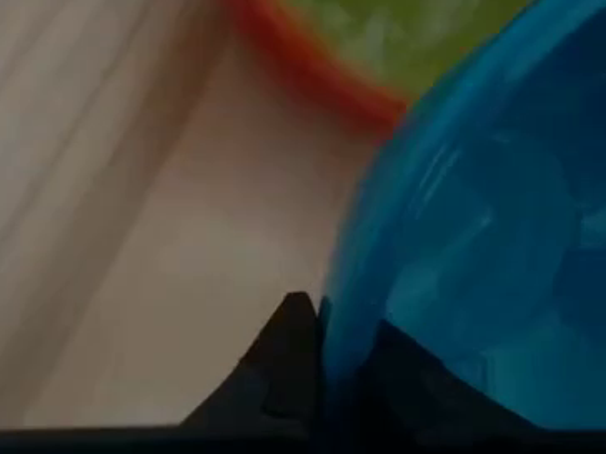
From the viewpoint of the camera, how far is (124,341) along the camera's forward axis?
268mm

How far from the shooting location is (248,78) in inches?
12.54

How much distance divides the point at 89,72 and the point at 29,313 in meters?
0.129

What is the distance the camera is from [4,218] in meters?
0.258

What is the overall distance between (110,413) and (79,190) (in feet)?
0.370

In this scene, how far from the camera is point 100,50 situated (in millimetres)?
290

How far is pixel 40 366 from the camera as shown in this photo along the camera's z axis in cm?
25.3

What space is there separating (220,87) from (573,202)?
22.3 centimetres

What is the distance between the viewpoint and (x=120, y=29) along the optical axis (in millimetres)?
296

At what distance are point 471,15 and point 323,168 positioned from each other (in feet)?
0.390

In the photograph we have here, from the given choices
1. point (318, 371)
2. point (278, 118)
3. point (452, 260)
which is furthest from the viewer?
point (278, 118)

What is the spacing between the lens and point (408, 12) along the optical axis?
0.294 metres

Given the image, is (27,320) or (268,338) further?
(27,320)

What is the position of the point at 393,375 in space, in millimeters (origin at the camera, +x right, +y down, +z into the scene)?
(12, 20, 73)

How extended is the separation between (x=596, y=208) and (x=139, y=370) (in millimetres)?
218

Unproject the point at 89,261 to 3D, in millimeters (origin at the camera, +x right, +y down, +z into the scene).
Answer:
(-108, 18, 269)

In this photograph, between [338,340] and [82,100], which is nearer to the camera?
[338,340]

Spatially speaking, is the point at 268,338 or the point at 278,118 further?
the point at 278,118

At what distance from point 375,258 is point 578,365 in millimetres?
96

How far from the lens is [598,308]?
0.145 meters

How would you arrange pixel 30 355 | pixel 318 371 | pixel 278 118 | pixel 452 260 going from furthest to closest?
1. pixel 278 118
2. pixel 30 355
3. pixel 452 260
4. pixel 318 371

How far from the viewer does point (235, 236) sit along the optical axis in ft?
0.979

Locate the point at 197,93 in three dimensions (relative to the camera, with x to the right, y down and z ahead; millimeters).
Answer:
(-60, -75, 305)
